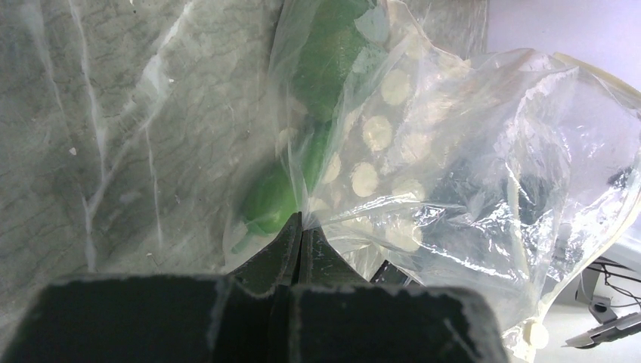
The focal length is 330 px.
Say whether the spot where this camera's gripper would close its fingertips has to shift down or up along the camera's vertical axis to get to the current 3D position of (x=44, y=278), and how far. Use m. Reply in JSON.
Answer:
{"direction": "down", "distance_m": 0.019}

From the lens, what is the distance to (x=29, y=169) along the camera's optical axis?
11.7 centimetres

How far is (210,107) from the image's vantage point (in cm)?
17.3

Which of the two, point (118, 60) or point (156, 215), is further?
point (156, 215)

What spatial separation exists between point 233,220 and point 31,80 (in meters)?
0.113

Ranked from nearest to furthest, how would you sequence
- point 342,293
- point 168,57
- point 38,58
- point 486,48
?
point 342,293 → point 38,58 → point 168,57 → point 486,48

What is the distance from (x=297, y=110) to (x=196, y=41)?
0.223 feet

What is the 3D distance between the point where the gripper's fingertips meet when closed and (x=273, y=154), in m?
0.081

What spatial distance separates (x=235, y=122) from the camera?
188mm

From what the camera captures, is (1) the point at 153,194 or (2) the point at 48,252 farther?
(1) the point at 153,194

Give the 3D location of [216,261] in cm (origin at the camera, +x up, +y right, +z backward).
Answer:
(-4.6, -6.0, -19.1)

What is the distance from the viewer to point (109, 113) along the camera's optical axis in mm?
135

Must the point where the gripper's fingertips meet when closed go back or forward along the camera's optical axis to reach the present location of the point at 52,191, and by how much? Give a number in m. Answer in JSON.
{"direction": "back", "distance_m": 0.026}

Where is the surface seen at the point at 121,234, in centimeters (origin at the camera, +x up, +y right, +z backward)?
(-2.3, -8.9, -14.6)

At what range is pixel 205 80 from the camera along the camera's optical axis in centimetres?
16.8

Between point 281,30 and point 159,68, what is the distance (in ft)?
0.284

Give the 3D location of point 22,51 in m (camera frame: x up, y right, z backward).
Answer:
(0.045, -0.102, -0.111)

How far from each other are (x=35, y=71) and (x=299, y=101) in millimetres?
126

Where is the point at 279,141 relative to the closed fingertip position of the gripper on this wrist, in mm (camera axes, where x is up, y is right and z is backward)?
(44, -20, -62)

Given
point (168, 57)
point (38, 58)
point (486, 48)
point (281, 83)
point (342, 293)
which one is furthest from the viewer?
point (486, 48)

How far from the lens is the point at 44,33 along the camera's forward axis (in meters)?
0.115

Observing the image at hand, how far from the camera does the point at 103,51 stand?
0.130 meters

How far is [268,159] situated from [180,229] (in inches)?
2.81

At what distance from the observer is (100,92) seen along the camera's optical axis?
0.131 m

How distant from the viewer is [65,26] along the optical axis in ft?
0.391

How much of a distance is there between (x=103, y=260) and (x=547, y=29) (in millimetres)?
794

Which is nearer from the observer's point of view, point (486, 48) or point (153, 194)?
point (153, 194)
